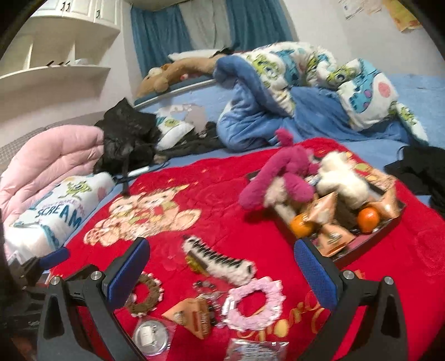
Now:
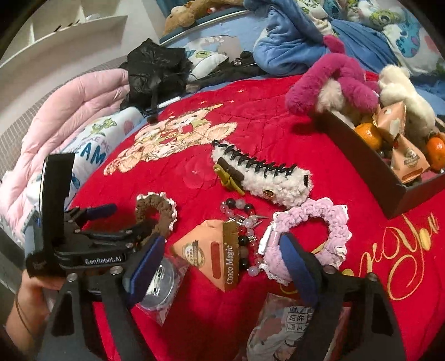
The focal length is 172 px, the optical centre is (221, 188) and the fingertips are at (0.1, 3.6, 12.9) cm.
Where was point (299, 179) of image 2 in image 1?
[244, 270]
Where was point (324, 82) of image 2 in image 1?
[270, 183]
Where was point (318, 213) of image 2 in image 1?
[259, 288]
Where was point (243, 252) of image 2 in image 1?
[211, 315]
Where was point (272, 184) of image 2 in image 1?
[227, 272]
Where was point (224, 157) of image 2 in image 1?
[192, 250]
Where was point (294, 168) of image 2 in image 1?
[241, 261]
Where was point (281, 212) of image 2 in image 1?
[234, 288]
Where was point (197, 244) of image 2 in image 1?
[182, 313]
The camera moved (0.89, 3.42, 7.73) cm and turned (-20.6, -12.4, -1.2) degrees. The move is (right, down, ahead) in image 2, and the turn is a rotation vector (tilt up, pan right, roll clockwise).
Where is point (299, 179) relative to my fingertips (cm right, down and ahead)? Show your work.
Match in image 1: (244, 270)
Lens distortion: too large to triangulate
Depth ≈ 11.8 cm
Right of the camera ≈ 5.8 cm
Down from the camera ≈ -0.6 cm
From the fingertips = (right, down, depth) - fingertips = (5.8, -0.6, 11.8) - (0.1, 3.6, 12.9) = (5.7, -4.2, -1.1) cm
Would the fingertips close on that exact spot? no
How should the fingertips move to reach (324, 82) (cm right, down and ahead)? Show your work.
Match in image 1: (270, 183)
Lens distortion: too large to triangulate
Depth ≈ 15.8 cm
Right of the camera ≈ 13.2 cm
Down from the camera ≈ -13.5 cm
From the fingertips = (right, down, depth) - fingertips = (13.2, -13.5, 15.8) - (0.1, 3.6, 12.9) = (13.1, -17.1, 2.9) cm
Would the fingertips close on that exact spot? no
